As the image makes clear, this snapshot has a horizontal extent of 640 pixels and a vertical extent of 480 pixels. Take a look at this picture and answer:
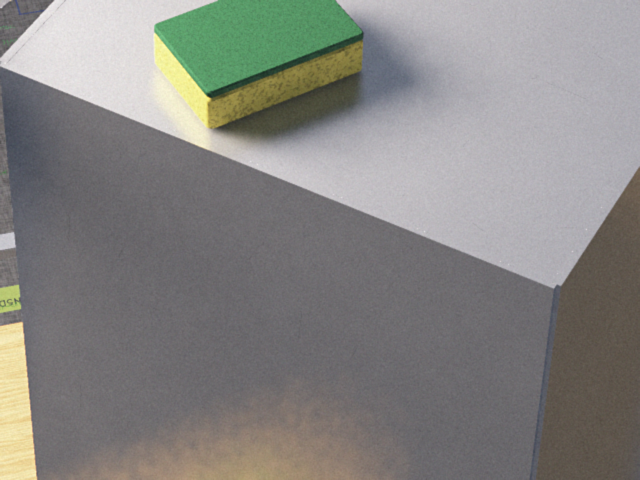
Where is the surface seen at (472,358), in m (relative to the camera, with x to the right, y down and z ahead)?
(0.094, 0.073, 1.619)

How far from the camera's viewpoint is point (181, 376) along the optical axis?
1.79m

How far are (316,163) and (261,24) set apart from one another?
0.333 ft

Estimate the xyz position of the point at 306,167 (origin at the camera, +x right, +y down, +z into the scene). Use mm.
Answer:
(-8, -44, 1605)

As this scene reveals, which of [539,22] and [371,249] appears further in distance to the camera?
[539,22]

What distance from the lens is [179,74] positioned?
163.2cm

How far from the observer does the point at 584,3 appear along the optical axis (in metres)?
1.72

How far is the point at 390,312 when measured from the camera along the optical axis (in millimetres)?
1630

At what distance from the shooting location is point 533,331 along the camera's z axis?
157.4 cm

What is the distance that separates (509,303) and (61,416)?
45.1 cm

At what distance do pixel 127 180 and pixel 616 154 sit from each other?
311 millimetres

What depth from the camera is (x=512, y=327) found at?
1.58 meters

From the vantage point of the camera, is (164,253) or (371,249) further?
(164,253)

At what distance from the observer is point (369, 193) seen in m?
1.59

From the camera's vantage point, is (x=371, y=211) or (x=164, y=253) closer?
(x=371, y=211)

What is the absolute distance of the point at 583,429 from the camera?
1.75 m

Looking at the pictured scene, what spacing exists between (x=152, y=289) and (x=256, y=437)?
133 millimetres

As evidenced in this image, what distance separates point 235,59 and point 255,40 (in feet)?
0.07

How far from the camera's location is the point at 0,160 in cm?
392.0

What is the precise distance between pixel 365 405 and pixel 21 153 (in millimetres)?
278

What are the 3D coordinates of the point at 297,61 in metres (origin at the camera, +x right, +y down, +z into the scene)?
(-0.014, -0.110, 1.624)
